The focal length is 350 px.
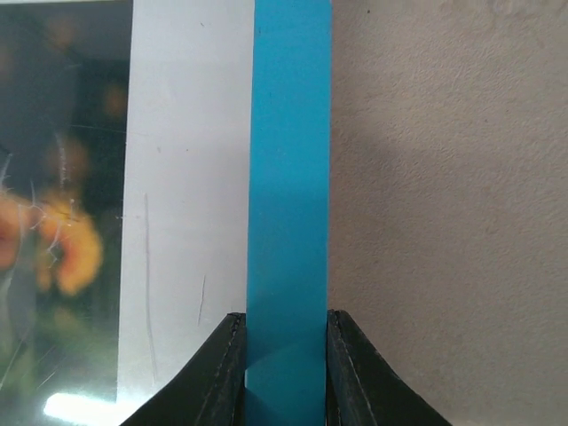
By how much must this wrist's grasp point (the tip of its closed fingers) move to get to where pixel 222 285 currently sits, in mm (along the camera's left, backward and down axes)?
(21, -19, -9)

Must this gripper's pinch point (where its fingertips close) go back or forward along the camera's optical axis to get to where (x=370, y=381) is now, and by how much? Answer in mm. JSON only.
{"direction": "back", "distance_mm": 37}

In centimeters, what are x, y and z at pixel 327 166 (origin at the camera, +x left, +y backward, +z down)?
(-1.1, -8.8, -1.1)

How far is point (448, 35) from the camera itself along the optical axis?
114 millimetres

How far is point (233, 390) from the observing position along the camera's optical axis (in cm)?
7.3

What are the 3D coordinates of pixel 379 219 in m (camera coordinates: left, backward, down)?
(-0.031, -0.112, 0.003)

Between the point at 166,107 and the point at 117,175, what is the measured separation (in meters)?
0.029

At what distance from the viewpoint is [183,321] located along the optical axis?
0.115 m

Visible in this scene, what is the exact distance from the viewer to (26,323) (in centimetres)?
11.9

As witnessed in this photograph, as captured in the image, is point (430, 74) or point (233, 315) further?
point (430, 74)

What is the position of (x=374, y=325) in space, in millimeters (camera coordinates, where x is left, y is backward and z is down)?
(-29, -111, 36)

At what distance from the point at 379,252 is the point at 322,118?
48 millimetres

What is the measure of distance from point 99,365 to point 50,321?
0.023 m

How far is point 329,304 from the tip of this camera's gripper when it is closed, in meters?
0.022

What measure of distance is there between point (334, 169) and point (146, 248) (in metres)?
0.068

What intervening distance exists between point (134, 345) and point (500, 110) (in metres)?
0.143

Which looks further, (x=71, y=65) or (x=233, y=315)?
(x=71, y=65)

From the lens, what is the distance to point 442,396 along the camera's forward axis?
10.8cm

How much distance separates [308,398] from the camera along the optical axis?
0.083 m

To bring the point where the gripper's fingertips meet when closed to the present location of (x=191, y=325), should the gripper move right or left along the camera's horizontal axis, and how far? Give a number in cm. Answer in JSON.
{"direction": "left", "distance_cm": 3.1}

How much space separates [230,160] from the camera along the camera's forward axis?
11.6 cm

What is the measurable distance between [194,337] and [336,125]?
3.32 inches

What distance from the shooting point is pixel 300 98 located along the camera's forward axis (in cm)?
9.0

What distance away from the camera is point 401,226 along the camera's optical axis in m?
0.112
